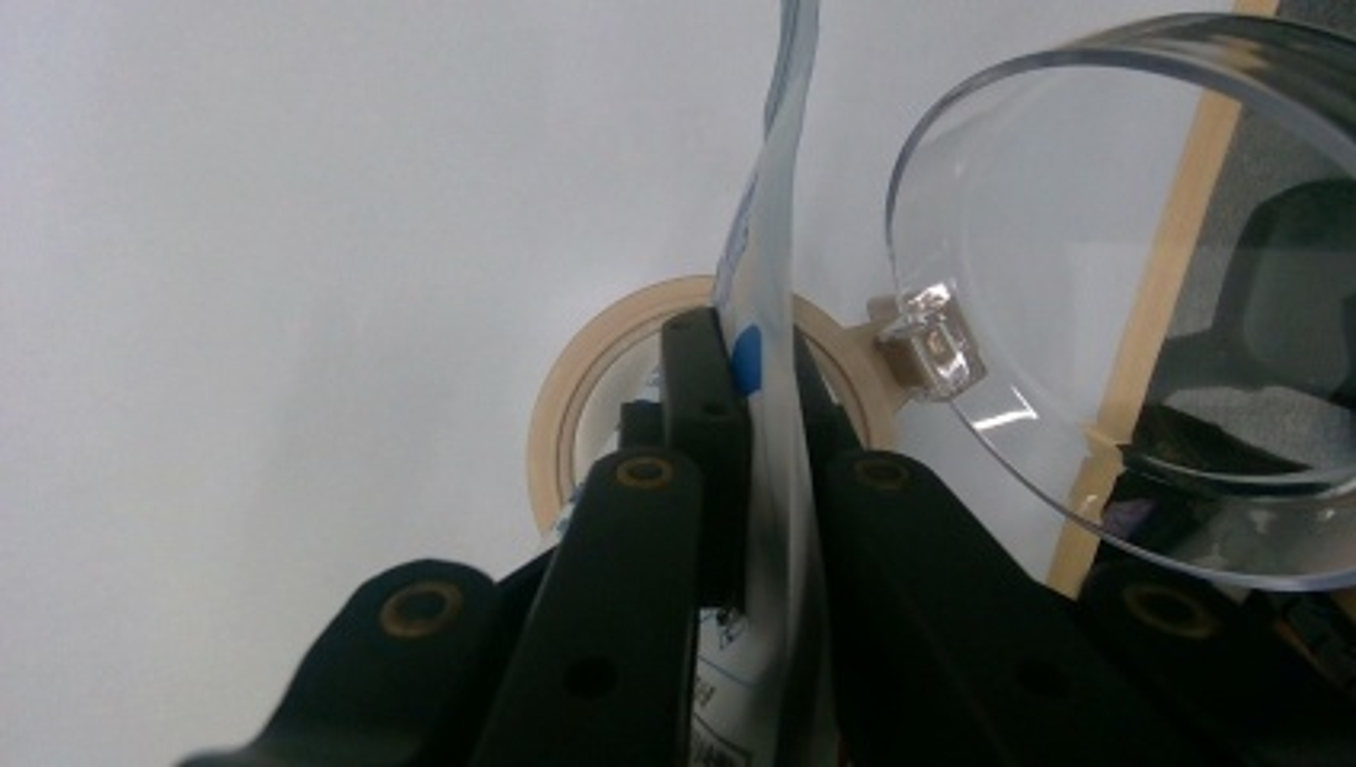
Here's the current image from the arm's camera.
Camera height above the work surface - 240 millimeters
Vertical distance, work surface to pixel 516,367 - 0 millimeters
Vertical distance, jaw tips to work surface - 130 millimeters
